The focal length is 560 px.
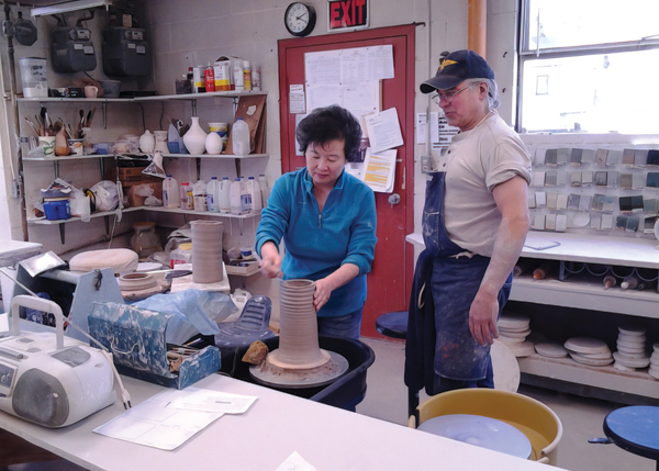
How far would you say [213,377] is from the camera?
164cm

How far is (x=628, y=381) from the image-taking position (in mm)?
2943

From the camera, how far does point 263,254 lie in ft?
6.93

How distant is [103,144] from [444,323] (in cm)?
345

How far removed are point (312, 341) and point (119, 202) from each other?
323cm

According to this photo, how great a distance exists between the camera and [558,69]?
3488mm

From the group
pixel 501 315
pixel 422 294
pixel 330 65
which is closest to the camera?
pixel 422 294

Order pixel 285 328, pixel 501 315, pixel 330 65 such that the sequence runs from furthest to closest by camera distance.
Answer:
pixel 330 65 → pixel 501 315 → pixel 285 328

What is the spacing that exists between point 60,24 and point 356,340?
12.1ft

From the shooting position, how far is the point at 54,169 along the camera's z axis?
4316mm

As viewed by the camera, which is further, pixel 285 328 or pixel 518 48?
pixel 518 48

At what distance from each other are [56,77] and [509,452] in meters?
4.28

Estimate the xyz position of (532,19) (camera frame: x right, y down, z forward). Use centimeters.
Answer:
(127, -136, 349)

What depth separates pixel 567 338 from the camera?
3520 millimetres

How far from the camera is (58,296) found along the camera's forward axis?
1.99 meters

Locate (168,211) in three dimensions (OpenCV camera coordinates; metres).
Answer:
(-1.35, -0.20, 4.65)

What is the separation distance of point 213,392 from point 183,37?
389 centimetres

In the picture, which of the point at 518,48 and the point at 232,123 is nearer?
the point at 518,48

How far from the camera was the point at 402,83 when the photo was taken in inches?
150

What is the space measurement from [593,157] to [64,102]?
3820mm

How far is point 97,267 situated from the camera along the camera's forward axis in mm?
2348

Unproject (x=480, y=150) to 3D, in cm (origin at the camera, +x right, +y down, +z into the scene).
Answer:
(52, -29, 192)

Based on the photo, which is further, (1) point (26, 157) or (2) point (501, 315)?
(1) point (26, 157)
